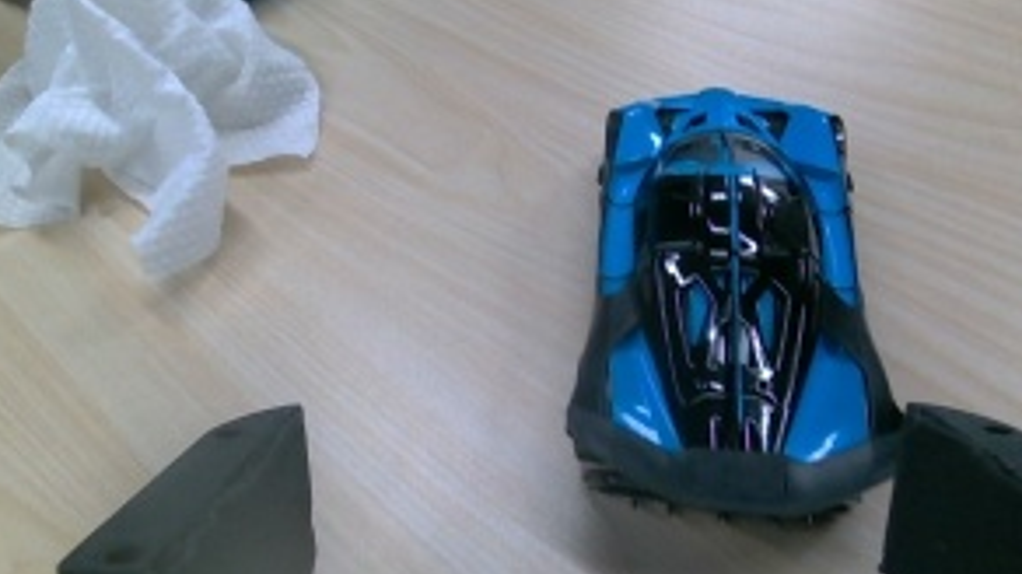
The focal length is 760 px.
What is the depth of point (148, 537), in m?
0.067
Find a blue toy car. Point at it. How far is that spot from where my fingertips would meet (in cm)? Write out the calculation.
Where the fingertips would meet: pixel (594, 442), depth ≈ 11.2 cm
Blue toy car: pixel (733, 414), depth ≈ 15.3 cm
Forward = object depth − fingertip depth = 15.3 − 11.2 = 4.1 cm
Right of the fingertips ≈ 3.1 cm
Down from the fingertips ≈ -0.3 cm
Total distance = √(forward² + right² + down²) = √(4.1² + 3.1² + (-0.3)²) = 5.1 cm
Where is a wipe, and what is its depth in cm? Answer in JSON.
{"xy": [152, 92], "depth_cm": 22.6}
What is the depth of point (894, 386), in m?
0.189
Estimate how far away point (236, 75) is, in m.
0.260
